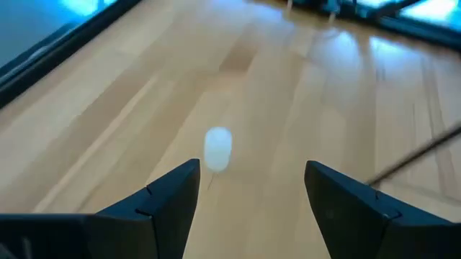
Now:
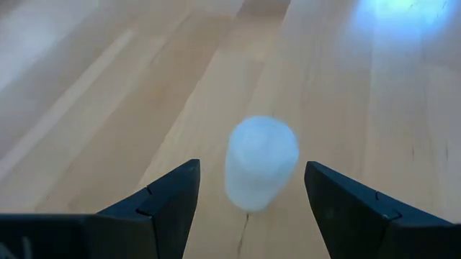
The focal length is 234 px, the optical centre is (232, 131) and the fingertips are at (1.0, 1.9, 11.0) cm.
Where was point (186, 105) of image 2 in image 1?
[185, 123]
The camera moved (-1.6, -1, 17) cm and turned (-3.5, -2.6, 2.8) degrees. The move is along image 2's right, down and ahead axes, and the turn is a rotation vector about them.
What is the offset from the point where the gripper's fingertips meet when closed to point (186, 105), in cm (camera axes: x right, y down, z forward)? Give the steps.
Same point in image 1: (185, 123)
Lens distortion: small, but the point shifts too little to triangulate reliably
Depth by eye ≈ 18.5 cm
Right of the camera = (x - centre x) * depth / focal length = (186 - 232) * 18.5 / 234 = -3.6 cm
Down from the camera = (y - centre y) * depth / focal length = (105 - 131) * 18.5 / 234 = -2.1 cm
From the fingertips = (right, down, depth) - fingertips = (-3.6, -2.1, 18.5) - (1.0, 1.9, 11.0) = (-4.6, -4.0, 7.5) cm
Between the fingers? no
